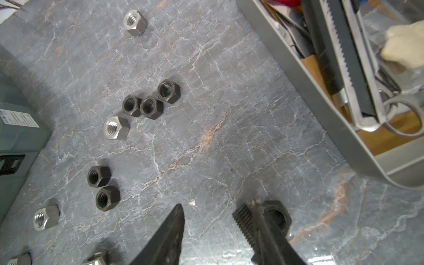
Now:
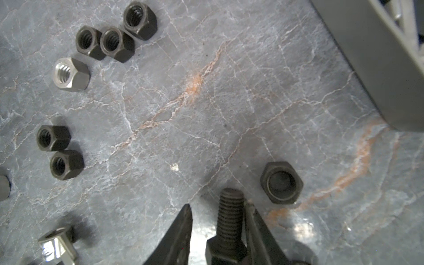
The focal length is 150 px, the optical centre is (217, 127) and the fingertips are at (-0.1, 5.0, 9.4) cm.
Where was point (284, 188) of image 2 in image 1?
[278, 224]
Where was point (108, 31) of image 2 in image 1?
[146, 99]
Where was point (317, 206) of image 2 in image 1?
[307, 239]
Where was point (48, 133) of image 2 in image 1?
[96, 173]
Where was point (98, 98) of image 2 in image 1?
[134, 145]
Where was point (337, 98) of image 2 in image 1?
[316, 151]
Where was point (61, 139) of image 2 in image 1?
[105, 178]
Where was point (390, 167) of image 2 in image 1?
[362, 207]
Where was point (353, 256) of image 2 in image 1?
out of view
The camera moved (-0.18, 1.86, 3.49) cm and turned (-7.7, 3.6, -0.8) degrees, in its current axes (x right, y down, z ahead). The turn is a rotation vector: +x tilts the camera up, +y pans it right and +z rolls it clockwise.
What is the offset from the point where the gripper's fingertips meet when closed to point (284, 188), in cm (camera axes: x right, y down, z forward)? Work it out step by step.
Same point in image 1: (278, 224)
Lens distortion: small
With the camera's turn undone = (278, 224) rotated by (7.7, -3.6, 0.8) degrees = (262, 197)
Parallax in x = 262 - 284 = -22 px
Pixels from centre = 262 - 217 = 45 px
Depth = (focal length * move right - pixels from centre * move ahead) / parallax = (150 * (-0.18) - 45 * 3.49) / (-22) = (-27 - 157.05) / (-22) = -184.05 / (-22) = 8.4 cm
Right of the camera ≈ 3.8 cm
Down from the camera ≈ 3.2 cm
Offset = (right, down, depth) - fingertips = (3.8, 3.2, 8.4) - (-0.1, 5.0, 9.4) = (3.9, -1.8, -1.0) cm
Between the fingers? no
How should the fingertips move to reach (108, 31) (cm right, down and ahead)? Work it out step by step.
Same point in image 1: (146, 99)
Lens distortion: small
With the camera's turn undone = (146, 99) rotated by (7.7, -3.6, 0.8) degrees = (132, 75)
Parallax in y = 75 - 31 = 44 px
Pixels from centre = 75 - 127 = -52 px
Depth = (focal length * move down - pixels from centre * move ahead) / parallax = (150 * 1.86 - (-52) * 3.49) / 44 = (279 - (-181.48)) / 44 = 460.48 / 44 = 10.5 cm
Right of the camera ≈ -7.7 cm
Down from the camera ≈ -6.3 cm
Offset = (right, down, depth) - fingertips = (-7.7, -6.3, 10.5) - (-0.1, 5.0, 9.4) = (-7.6, -11.3, 1.1) cm
Between the fingers? no
